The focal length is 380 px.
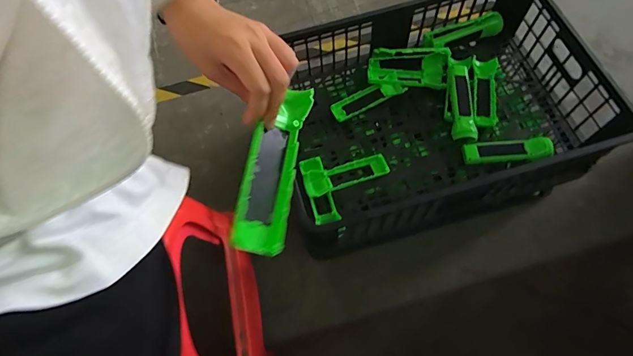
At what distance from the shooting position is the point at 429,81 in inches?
31.97

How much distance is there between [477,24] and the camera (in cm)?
83.7

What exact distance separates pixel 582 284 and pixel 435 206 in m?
0.433

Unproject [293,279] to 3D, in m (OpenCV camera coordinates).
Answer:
(-0.052, 0.224, 0.839)

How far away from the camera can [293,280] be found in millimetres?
840

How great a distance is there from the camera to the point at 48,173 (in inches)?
8.12

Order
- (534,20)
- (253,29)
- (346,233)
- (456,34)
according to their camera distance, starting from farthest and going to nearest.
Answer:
(456,34)
(534,20)
(346,233)
(253,29)

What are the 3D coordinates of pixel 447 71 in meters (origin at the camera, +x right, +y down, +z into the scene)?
(0.283, -0.230, 0.828)

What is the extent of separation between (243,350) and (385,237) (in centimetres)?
32.5

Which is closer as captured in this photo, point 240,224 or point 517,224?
point 240,224

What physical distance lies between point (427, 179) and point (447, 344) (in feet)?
1.167

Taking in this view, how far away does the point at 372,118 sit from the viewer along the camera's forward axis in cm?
82.4

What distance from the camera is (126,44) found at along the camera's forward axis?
0.586 feet

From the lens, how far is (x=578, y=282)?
0.809 m

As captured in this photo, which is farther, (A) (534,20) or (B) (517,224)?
(B) (517,224)

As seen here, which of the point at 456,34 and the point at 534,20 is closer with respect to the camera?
the point at 534,20

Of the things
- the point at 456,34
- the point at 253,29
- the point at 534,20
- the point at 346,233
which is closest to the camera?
the point at 253,29

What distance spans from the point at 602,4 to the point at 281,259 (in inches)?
45.49

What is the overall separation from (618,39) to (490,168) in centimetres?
65.6

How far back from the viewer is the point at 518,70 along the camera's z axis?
2.761ft

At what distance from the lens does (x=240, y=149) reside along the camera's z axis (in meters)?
0.963

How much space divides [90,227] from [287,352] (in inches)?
27.11

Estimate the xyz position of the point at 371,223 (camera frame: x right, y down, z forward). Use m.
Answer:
(0.096, 0.079, 0.670)
